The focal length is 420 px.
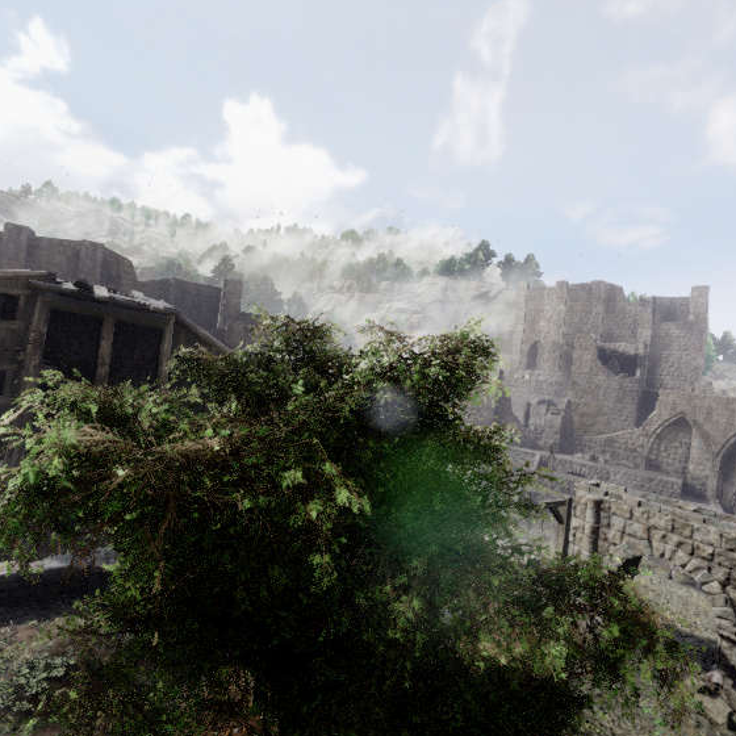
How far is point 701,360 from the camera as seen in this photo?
45.1 m

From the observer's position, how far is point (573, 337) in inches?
2090

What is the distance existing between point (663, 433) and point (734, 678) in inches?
865

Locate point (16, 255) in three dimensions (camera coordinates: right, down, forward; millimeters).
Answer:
(-22925, -7374, 27074)

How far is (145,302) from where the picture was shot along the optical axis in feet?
57.6

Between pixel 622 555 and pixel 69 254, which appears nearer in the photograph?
pixel 622 555

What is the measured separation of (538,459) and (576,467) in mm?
2560

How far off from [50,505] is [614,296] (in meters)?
58.6

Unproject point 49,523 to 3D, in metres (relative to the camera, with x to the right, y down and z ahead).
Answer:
(-1.83, 0.89, 2.44)

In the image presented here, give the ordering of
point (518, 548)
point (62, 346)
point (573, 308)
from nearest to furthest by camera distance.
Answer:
1. point (518, 548)
2. point (62, 346)
3. point (573, 308)

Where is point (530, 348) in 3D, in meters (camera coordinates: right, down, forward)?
(21.67, -2.64, 56.17)

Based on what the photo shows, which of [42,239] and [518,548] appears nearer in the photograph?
[518,548]

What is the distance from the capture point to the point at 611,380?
41860mm

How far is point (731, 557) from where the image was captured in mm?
12573

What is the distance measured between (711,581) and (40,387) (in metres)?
25.2

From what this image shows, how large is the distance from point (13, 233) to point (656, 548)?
3790 centimetres

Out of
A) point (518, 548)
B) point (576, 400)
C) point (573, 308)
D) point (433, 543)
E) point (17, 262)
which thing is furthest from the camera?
point (573, 308)

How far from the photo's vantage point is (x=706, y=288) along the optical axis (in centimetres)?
4914

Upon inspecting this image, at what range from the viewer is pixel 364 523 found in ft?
15.3

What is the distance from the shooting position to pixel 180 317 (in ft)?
67.5

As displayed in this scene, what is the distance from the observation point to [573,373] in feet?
144

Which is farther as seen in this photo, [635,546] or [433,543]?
[635,546]

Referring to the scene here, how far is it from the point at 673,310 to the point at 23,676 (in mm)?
67349
